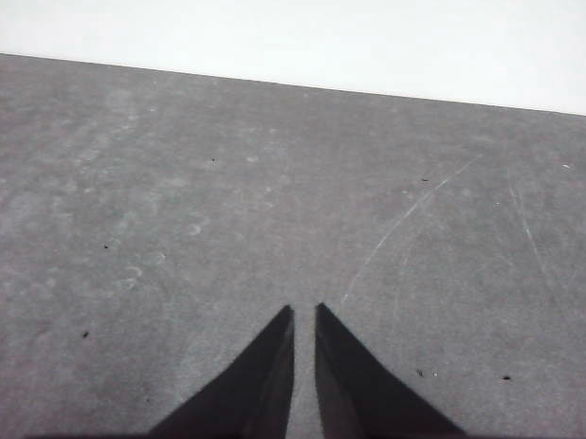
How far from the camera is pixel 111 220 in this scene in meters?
0.348

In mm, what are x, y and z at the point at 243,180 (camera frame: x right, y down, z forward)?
(-49, -38, 421)

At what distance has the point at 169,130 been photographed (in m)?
0.503

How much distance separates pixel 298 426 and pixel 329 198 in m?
0.229

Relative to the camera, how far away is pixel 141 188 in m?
0.392

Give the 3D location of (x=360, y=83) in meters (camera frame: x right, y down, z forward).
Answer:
(0.107, -0.214, 0.671)

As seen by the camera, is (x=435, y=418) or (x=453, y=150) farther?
(x=453, y=150)

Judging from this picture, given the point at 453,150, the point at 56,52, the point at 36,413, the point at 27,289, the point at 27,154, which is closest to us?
the point at 36,413

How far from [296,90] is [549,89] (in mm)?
394

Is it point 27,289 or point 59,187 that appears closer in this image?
point 27,289

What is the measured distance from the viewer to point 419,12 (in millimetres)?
608

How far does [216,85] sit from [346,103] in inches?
7.85

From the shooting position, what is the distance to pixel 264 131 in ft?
1.729

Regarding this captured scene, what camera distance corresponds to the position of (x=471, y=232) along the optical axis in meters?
0.381

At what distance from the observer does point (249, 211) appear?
377 mm

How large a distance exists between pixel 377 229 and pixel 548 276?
13.9 cm

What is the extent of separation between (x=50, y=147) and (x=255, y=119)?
0.768ft

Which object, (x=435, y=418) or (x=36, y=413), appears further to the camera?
(x=36, y=413)

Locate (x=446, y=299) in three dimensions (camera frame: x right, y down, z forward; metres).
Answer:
(0.110, 0.057, 0.306)

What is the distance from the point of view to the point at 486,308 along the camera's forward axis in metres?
0.302

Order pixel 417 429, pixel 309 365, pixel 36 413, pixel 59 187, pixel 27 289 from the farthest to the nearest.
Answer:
pixel 59 187, pixel 27 289, pixel 309 365, pixel 36 413, pixel 417 429

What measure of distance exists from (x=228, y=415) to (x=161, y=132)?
467mm

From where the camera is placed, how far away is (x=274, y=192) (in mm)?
409
